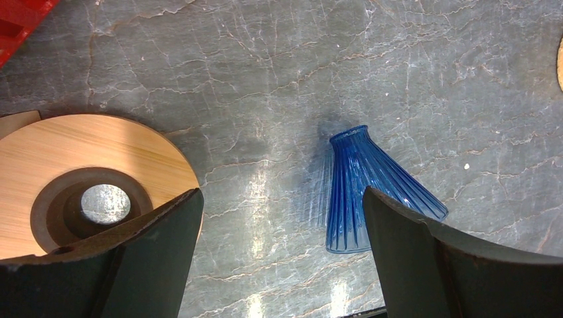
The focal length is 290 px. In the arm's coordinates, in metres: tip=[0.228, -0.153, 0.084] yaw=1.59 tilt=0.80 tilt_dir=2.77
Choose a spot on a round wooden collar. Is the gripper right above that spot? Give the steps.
Round wooden collar: pixel (71, 142)
Spot straight below the gripper: (247, 169)
Offset right in the image ≈ -0.103 m
Offset up in the image ≈ 0.027 m
Image right, in the arm's axes = (cos(yaw), sin(yaw)) = (cos(1.59), sin(1.59)) = (-0.019, 1.000)
Image up, in the arm's axes = (-sin(yaw), cos(yaw)) = (-1.000, -0.019)
Move = offset right × image right + offset up × image up = -0.103 × (-0.019, 1.000) + 0.027 × (-1.000, -0.019) = (-0.025, -0.104) m
New position = tip + move = (0.228, -0.153) + (-0.025, -0.104) = (0.203, -0.257) m
Distance to move = √((-0.025)² + (-0.104)²) = 0.107 m
Lined up (within 0.02 m)? 0.107 ≥ 0.02, so no
